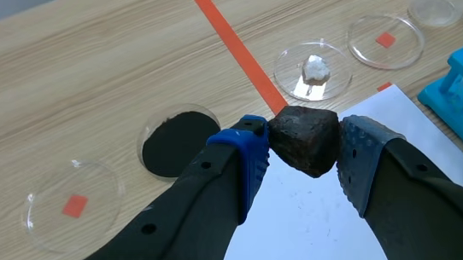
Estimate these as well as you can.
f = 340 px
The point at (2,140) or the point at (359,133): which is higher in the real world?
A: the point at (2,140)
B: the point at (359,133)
B
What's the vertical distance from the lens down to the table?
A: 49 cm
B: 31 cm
B
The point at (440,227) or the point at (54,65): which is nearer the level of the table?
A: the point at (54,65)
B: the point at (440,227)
A
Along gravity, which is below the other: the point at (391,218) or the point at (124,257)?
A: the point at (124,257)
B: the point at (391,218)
B
